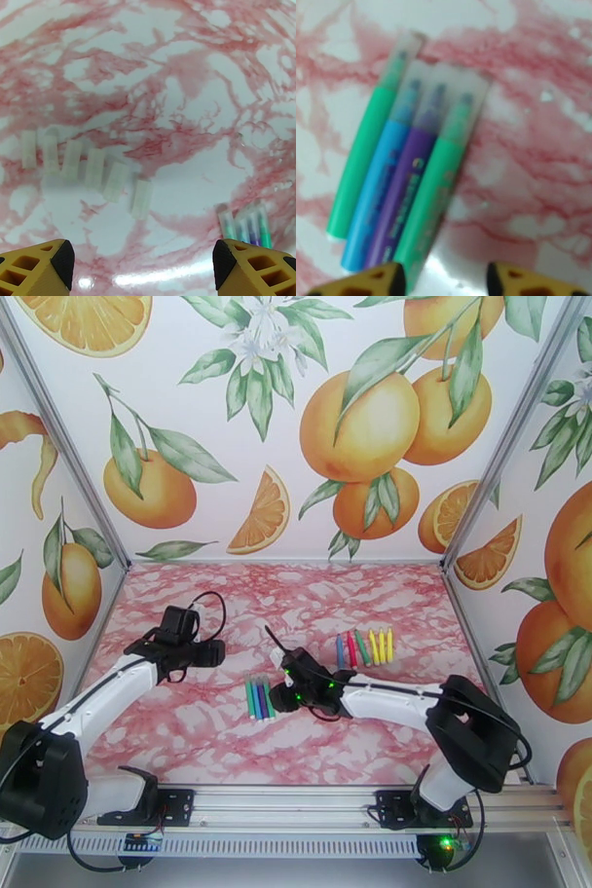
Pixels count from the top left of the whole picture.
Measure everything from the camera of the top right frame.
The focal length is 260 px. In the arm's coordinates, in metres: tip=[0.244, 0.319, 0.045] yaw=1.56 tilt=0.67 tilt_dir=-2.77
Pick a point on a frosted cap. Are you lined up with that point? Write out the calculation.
Frosted cap: pixel (437, 93)
Spot straight below the gripper: (473, 253)
Offset right in the picture ≈ -0.015 m
Offset up in the picture ≈ 0.083 m
Picture right, in the arm's axes = (cos(yaw), sin(yaw)) = (cos(1.56), sin(1.56)) = (0.011, 1.000)
Picture up, in the arm's axes = (-sin(yaw), cos(yaw)) = (-1.000, 0.011)
Move = offset right × picture right + offset up × picture up = -0.015 × (0.011, 1.000) + 0.083 × (-1.000, 0.011) = (-0.083, -0.014) m
Goal = tip + move = (0.244, 0.319) + (-0.083, -0.014) = (0.161, 0.305) m
Length of the move = √((-0.083)² + (-0.014)²) = 0.084 m
Lined up (within 0.02 m)? 0.084 ≥ 0.02, so no
